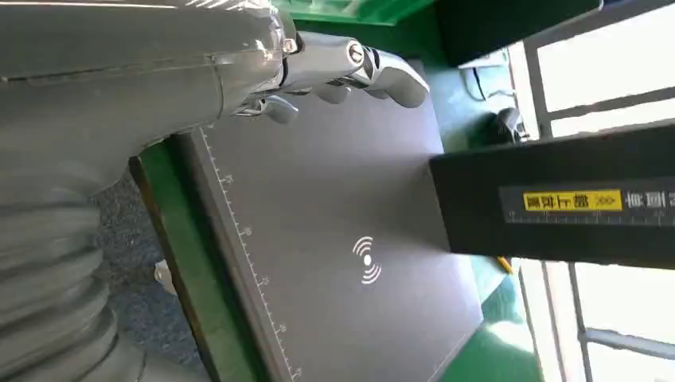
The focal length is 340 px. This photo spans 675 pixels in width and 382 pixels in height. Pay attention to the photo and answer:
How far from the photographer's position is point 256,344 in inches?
12.32

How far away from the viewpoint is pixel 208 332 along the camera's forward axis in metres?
0.308

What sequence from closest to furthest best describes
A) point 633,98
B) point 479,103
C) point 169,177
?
1. point 169,177
2. point 479,103
3. point 633,98

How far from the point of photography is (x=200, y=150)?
0.286m

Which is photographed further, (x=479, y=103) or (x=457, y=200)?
(x=479, y=103)

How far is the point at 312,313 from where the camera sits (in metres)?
0.346

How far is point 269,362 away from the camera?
0.314 m

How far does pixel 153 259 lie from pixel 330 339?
30.21 inches

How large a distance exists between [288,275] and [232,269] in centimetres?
5.5

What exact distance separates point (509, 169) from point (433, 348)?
268 mm

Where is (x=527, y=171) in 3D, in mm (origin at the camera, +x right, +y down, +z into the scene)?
(225, -26, 414)

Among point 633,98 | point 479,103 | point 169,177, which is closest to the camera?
point 169,177

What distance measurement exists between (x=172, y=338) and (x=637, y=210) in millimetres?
1049

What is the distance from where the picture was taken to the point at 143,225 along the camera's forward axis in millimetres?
924

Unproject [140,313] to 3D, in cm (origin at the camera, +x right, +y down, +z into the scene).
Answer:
(-53.7, 31.9, 89.4)

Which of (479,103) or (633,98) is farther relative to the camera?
(633,98)

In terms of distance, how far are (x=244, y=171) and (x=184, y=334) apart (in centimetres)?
85.3

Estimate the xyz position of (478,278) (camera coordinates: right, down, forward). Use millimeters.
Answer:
(250, 158, 626)

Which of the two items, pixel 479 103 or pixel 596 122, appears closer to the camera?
pixel 479 103

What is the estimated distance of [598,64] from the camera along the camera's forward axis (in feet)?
8.770

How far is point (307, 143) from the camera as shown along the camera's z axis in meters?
0.361

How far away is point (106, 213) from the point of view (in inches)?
34.23

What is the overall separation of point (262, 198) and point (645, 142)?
372mm
